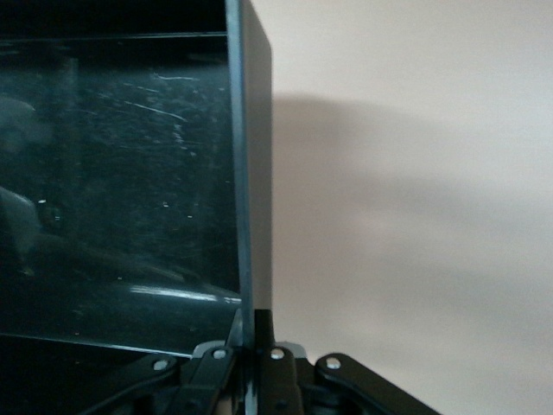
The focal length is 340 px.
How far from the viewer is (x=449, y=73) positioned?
0.935 feet

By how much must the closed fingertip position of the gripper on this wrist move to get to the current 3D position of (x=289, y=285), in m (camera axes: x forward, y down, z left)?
(0.187, 0.021, -0.023)

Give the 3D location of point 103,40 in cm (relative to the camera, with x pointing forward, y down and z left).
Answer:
(19.3, -9.8, 10.2)

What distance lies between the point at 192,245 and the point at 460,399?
0.33 metres

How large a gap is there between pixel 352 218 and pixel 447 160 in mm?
100

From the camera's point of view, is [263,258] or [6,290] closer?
[263,258]

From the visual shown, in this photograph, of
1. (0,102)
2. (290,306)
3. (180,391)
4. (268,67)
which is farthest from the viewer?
(290,306)

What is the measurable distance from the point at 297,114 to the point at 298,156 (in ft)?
0.13

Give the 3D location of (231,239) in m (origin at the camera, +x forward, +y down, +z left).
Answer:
(0.223, 0.021, 0.032)

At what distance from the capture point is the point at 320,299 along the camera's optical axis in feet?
1.15

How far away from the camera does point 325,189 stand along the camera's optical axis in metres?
0.33

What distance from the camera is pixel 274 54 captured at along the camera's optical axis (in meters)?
0.30

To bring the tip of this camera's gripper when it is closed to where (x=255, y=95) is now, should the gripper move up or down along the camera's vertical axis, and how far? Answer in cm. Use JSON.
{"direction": "up", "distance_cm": 10.0}

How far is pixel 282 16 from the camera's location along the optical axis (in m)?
0.29

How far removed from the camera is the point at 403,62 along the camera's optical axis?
0.29 meters

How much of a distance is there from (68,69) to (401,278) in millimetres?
323

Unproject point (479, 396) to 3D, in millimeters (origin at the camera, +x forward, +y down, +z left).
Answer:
(344, 195, -209)

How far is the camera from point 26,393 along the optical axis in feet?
0.70

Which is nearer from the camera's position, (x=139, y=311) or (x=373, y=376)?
(x=373, y=376)

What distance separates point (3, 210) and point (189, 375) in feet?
0.72

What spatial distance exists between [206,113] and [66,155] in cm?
10.1

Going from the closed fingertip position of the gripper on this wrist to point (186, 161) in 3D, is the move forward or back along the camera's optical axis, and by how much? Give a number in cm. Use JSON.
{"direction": "forward", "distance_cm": 4.6}

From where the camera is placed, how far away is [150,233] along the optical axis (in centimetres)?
22.8

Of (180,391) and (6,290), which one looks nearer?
(180,391)

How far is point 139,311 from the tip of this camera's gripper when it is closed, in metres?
0.12

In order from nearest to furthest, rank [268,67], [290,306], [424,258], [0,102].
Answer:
[268,67] < [0,102] < [424,258] < [290,306]

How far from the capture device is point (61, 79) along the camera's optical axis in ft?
0.67
